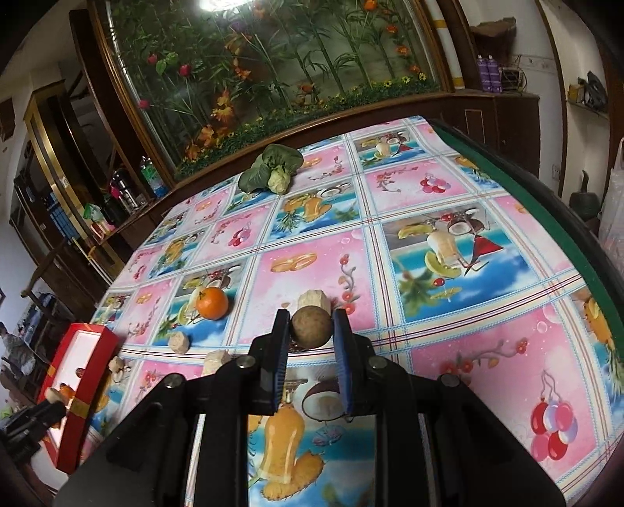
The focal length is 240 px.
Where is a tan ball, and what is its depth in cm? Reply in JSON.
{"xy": [311, 323], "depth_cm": 11.2}
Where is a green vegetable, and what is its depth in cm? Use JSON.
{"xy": [272, 171], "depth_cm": 42.0}
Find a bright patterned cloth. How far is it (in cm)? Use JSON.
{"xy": [436, 265], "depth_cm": 18.7}
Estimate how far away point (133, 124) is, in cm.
106.1
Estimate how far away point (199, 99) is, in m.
1.067
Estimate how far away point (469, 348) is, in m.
0.124
